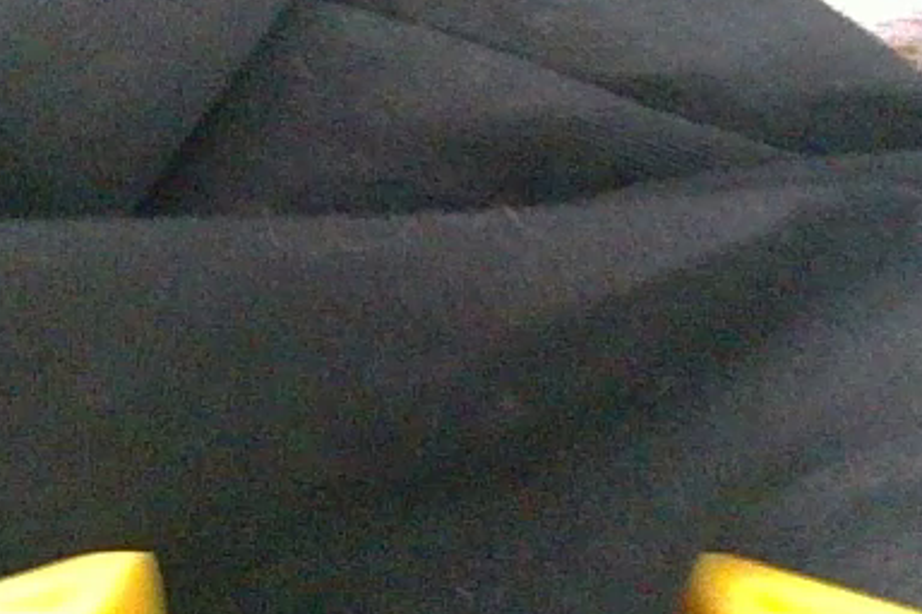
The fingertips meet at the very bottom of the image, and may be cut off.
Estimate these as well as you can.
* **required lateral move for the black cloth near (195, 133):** Left
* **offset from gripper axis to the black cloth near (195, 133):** Left: 2.5 cm; up: 3.7 cm
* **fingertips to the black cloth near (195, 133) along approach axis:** 3.7 cm
